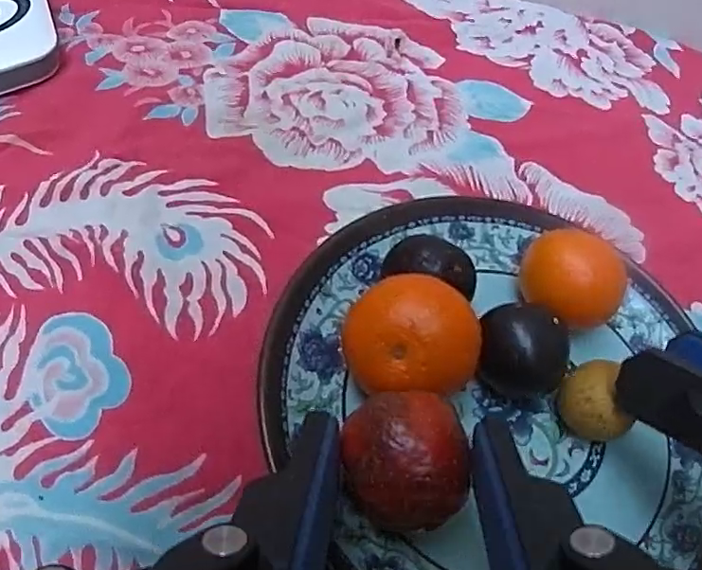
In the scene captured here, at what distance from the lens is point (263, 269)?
0.577 ft

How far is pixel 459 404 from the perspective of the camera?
15.7 cm

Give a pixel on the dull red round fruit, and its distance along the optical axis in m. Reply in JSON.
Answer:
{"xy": [406, 459], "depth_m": 0.117}

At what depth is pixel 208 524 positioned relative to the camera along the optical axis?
0.424 feet

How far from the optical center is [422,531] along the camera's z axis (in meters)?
0.13

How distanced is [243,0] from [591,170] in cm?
18.9

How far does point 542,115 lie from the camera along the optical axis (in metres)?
0.26

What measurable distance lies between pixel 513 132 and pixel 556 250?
0.10 meters

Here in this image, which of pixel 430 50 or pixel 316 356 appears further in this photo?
pixel 430 50

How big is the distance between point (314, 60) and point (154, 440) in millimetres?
179

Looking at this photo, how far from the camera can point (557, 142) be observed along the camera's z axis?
0.25 m

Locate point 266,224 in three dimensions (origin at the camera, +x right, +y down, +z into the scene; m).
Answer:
(-0.027, -0.019, 0.186)

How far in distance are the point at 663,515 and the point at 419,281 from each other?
10.1 cm

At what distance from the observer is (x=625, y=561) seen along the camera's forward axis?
6.9 centimetres

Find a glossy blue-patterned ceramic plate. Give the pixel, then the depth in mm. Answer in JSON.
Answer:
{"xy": [662, 492], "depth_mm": 148}

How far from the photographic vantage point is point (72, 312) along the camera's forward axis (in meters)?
0.15

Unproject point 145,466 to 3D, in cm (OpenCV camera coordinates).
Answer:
(-5.2, 4.5, 13.4)

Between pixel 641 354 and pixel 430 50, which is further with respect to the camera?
pixel 430 50

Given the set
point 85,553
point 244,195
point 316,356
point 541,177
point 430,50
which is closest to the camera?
point 85,553
